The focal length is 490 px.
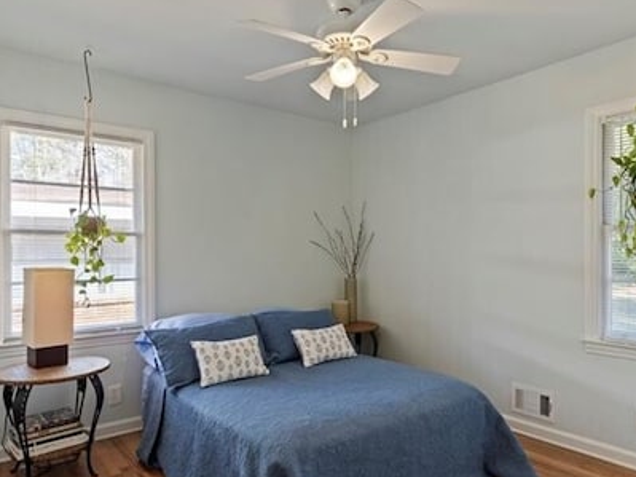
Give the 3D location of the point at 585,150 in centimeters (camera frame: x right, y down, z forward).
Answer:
(180, -59, 319)

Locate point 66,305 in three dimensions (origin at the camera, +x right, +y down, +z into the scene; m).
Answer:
(-1.54, 0.41, 3.08)

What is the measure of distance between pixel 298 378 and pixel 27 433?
1.60m

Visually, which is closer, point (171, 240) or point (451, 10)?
point (451, 10)

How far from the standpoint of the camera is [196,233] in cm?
409

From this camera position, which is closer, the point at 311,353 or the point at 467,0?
the point at 467,0

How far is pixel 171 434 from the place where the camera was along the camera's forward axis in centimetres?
296

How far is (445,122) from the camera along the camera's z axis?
4156 millimetres

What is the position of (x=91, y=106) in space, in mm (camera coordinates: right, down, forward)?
(-1617, -948, 3615)

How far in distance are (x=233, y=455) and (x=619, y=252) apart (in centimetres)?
265

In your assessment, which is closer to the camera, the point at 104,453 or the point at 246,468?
the point at 246,468

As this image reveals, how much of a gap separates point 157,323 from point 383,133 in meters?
2.69

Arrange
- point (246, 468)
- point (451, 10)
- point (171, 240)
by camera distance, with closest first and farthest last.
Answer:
point (246, 468), point (451, 10), point (171, 240)

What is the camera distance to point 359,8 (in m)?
2.56

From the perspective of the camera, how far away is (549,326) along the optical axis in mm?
3391

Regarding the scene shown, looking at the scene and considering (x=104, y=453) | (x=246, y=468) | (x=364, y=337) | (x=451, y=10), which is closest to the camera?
(x=246, y=468)

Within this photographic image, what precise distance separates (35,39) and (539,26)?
10.1 feet

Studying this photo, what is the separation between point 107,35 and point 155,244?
1506 mm

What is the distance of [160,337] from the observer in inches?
127

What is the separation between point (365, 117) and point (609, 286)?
104 inches

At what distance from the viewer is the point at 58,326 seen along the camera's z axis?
303 centimetres

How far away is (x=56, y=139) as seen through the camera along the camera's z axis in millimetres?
3495

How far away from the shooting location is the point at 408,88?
12.8 ft
